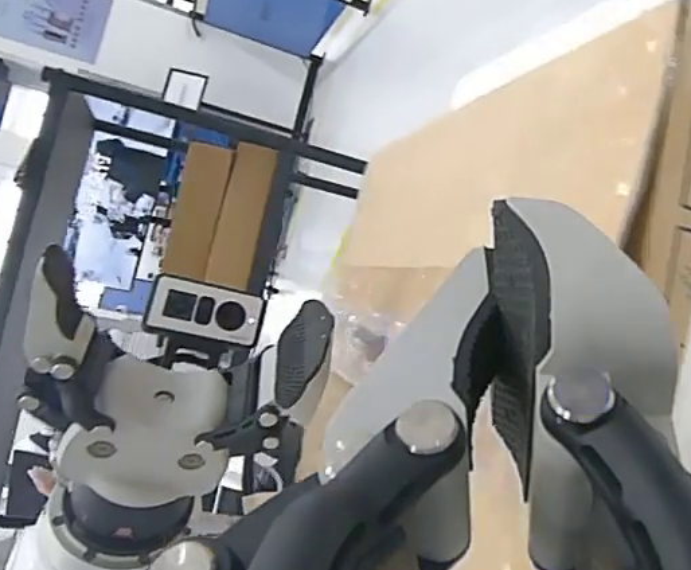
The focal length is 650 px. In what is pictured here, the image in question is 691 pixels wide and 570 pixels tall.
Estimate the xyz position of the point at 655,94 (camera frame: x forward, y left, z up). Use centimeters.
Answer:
(16.6, -8.4, 5.0)

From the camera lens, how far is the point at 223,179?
3.430 feet

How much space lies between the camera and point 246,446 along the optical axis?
33.2 centimetres

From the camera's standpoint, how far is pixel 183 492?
347 millimetres

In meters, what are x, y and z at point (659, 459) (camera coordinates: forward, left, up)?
(0.070, -0.034, -0.021)

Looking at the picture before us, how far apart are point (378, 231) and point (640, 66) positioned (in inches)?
9.33

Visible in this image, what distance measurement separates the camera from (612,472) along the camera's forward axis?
71 millimetres

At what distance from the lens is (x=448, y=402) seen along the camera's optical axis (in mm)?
90

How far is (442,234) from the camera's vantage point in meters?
0.296

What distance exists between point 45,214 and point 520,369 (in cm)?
108.1

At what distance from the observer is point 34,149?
0.998 m

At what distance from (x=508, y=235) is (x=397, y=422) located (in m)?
0.036

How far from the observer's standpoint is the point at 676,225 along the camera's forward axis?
6.64 inches

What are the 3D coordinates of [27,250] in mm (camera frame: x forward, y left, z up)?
(1046, 435, 45)

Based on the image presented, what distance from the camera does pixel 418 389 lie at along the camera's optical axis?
0.307ft

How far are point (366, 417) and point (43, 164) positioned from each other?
101.7 cm

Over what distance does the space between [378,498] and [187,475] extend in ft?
0.920
